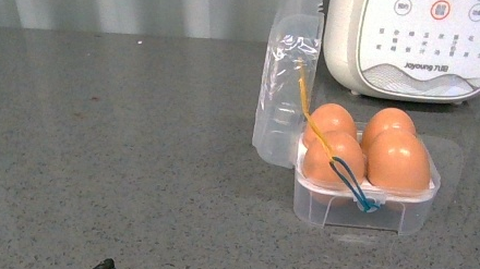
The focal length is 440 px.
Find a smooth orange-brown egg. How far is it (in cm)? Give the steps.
Position in the image: (396, 156)
Opposite edges: (368, 160), (428, 160)
Apparent size = 428 - 368 = 60 px
Physical size ≈ 3.9 cm
Depth = focal length × physical size / apparent size = 440 × 3.9 / 60 = 28.6 cm
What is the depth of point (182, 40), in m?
0.720
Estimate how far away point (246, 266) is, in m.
0.268
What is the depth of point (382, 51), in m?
0.457
